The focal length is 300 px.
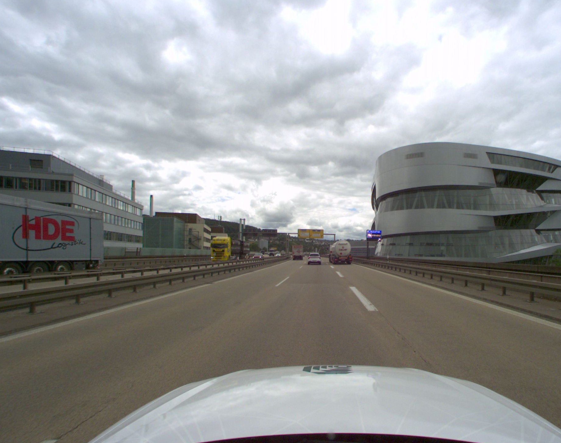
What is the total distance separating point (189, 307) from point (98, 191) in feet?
213

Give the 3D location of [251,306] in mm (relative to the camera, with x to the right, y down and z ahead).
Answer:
(-788, 2462, 8765)

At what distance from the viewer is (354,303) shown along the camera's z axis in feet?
28.6

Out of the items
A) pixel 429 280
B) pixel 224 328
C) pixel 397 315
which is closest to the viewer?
pixel 224 328

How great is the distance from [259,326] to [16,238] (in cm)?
1468

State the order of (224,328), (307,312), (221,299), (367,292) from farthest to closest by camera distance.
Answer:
(367,292) > (221,299) > (307,312) > (224,328)

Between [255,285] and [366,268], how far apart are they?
16218 millimetres

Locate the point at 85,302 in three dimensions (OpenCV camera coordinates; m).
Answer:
(-5.65, 2.41, 9.57)

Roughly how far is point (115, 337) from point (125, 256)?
34.5m

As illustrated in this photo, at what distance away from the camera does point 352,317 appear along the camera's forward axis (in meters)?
6.75

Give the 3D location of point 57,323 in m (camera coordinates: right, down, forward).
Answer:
(-4.90, 2.30, 7.29)

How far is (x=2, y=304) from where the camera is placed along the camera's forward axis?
7.08 m

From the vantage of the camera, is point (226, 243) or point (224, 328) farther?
point (226, 243)

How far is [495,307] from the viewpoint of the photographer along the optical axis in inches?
279

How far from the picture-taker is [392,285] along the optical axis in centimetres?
1289

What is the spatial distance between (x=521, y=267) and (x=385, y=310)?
5933 mm

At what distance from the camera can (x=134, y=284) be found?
12080 millimetres

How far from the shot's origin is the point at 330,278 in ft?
57.1

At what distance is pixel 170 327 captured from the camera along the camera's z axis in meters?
6.44

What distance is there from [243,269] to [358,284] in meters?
15.2

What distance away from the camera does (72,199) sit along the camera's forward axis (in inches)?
2188

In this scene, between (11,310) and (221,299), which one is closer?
(11,310)

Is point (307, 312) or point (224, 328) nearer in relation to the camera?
point (224, 328)
